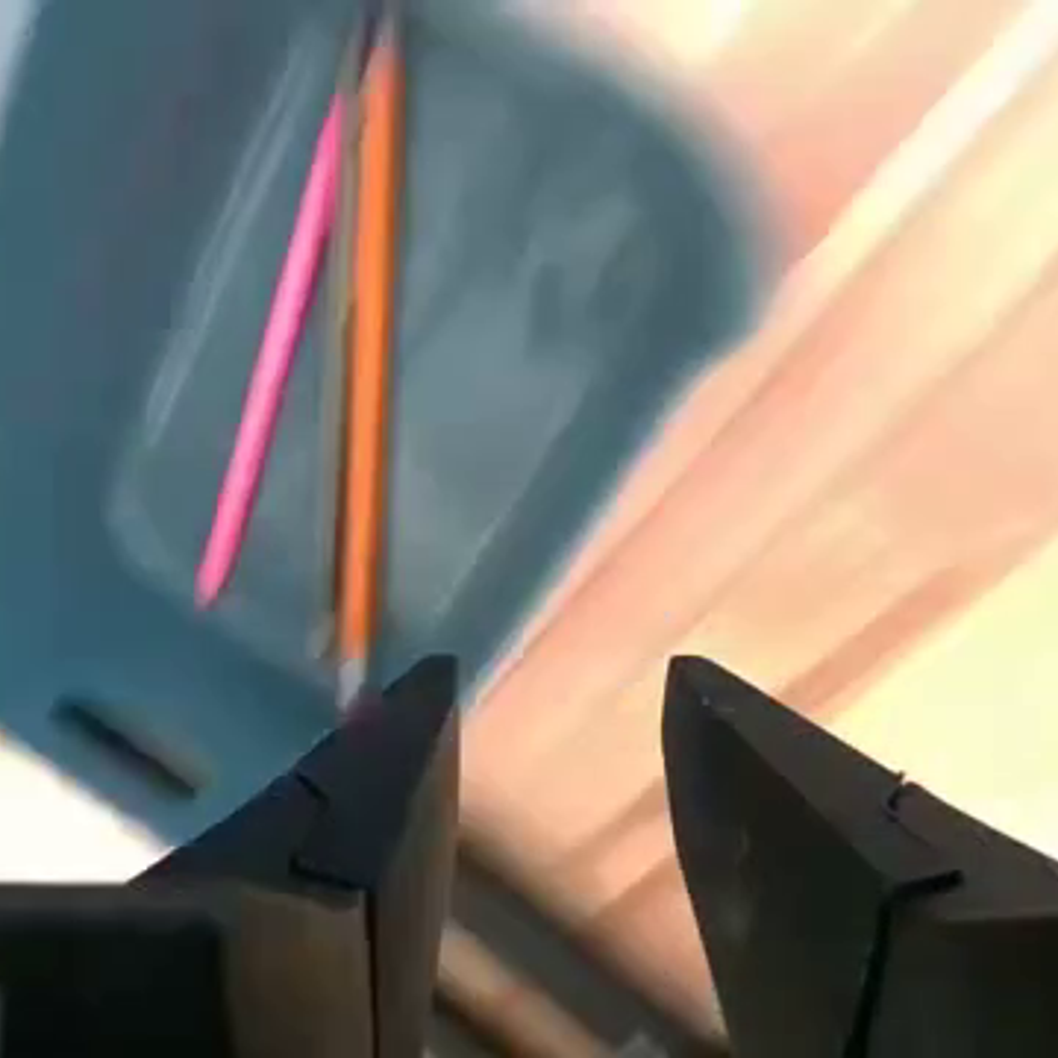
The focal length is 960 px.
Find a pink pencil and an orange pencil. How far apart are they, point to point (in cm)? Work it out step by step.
Pink pencil: pixel (271, 351), depth ~ 26.6 cm
Orange pencil: pixel (368, 324), depth ~ 25.4 cm
Offset across the image ~ 2.9 cm
Depth offset = 26.6 - 25.4 = 1.2 cm
Distance = sqrt(offset across the image**2 + depth offset**2) = sqrt(2.9**2 + 1.2**2) = 3.1 cm
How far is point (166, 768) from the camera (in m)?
0.249
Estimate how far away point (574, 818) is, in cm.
29.8
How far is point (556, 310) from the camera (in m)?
0.245
